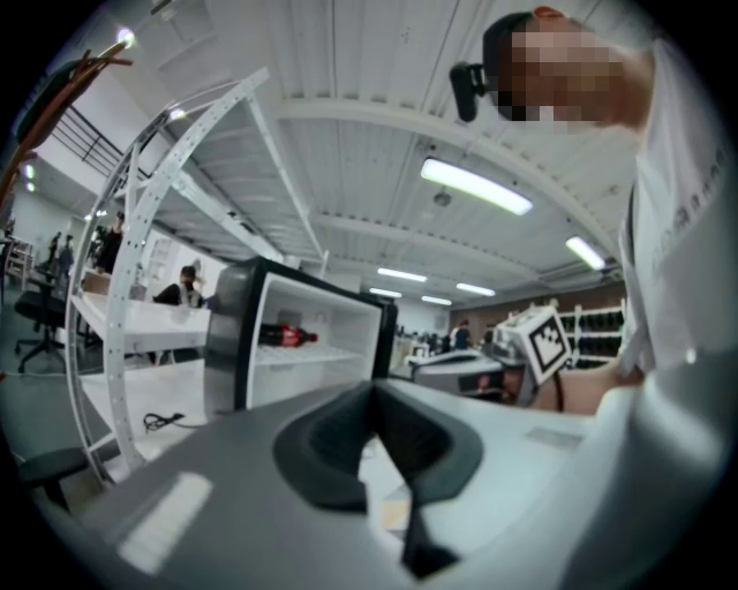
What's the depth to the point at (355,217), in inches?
109.9 in
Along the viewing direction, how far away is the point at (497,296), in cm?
452.9 cm
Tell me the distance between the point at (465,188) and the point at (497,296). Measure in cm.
446.3 cm
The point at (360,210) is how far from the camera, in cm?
258.0 cm
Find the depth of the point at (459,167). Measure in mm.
1168 mm
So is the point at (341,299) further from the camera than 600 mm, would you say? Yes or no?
no
